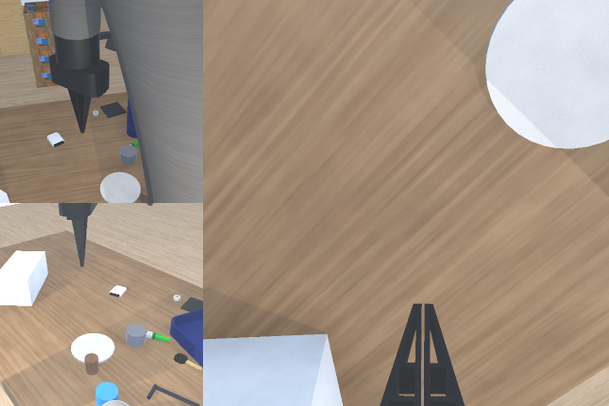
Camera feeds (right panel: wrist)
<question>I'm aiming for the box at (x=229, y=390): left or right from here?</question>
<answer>Left!</answer>
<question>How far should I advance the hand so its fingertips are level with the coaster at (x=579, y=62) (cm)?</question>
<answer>Close to 14.7 cm.</answer>
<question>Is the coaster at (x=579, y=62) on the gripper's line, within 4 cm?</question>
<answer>No.</answer>
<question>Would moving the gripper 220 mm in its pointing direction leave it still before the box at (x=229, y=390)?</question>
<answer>No.</answer>
